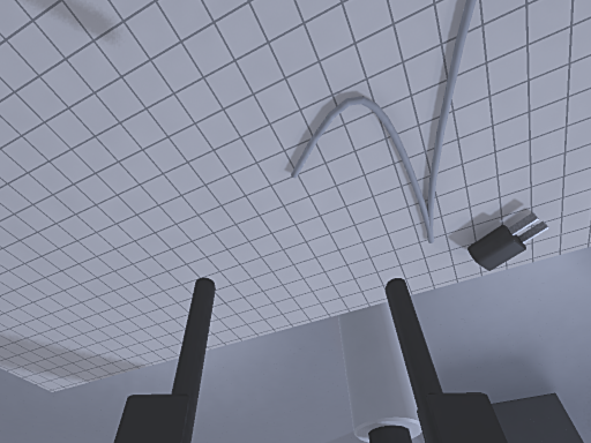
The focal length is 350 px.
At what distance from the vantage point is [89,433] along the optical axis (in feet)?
7.03

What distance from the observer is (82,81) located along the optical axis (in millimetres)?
176

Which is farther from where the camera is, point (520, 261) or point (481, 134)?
point (520, 261)

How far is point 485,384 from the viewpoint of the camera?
178.6 cm

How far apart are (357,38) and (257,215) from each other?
12.0cm

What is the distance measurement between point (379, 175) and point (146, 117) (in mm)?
139

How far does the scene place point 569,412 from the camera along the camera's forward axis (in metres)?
2.04

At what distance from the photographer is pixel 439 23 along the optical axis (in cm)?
16.5

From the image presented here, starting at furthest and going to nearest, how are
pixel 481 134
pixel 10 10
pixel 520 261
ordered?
pixel 520 261 → pixel 481 134 → pixel 10 10

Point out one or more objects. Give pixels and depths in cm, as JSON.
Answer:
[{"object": "charger", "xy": [505, 242], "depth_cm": 23.9}]

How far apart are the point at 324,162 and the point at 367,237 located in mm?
71

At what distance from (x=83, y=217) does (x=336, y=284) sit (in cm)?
19.3

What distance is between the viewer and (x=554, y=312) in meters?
1.38

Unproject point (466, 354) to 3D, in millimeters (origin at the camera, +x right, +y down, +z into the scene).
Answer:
(758, 592, 1582)

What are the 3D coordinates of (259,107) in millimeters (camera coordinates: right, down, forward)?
(-20, -61, 188)

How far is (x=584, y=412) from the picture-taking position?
2046 mm

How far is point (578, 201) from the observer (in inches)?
9.35

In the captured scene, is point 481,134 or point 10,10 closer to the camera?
point 10,10
